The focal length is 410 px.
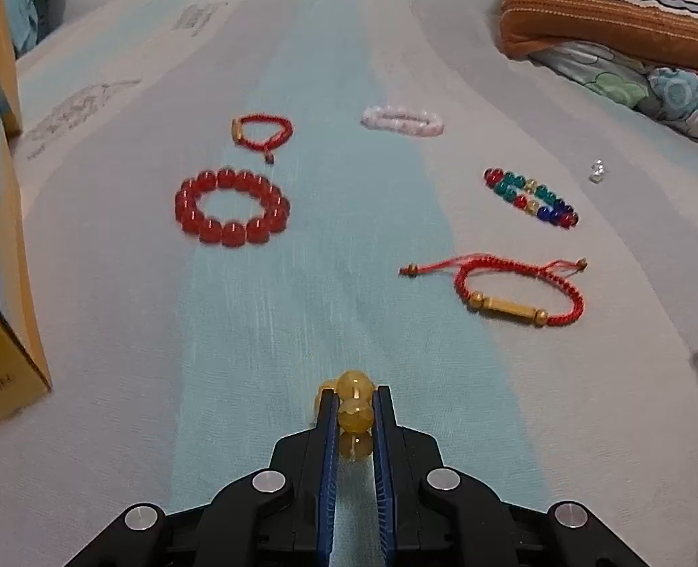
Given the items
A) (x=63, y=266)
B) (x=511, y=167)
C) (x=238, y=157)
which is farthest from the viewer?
(x=511, y=167)

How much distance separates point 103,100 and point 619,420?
0.594 m

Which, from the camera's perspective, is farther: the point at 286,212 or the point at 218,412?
the point at 286,212

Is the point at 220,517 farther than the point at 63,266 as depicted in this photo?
No

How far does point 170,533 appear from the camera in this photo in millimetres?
60

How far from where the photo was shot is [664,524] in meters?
0.122

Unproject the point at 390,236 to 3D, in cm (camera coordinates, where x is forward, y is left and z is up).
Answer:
(23.9, -2.4, 2.7)

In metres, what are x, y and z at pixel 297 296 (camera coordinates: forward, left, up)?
(0.201, 0.025, -0.006)

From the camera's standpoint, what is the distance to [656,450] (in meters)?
0.150

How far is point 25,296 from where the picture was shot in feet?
0.552

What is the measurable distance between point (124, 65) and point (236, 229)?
1.895ft

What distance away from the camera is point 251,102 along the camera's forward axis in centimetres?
39.3

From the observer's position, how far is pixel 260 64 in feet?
1.721

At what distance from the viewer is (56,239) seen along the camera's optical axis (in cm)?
21.7

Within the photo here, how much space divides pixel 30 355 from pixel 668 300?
0.374m

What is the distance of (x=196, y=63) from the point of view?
53.1cm

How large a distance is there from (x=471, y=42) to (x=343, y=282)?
86.7 cm

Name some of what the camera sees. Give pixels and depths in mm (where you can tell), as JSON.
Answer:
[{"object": "small red cord bracelet", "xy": [262, 131]}, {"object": "big red bead bracelet", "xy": [231, 207]}, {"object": "pink bead bracelet", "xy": [401, 120]}, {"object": "multicolour bead bracelet", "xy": [530, 197]}, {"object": "yellow amber bead bracelet", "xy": [354, 412]}, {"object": "gold tube", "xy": [510, 311], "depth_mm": 199}]
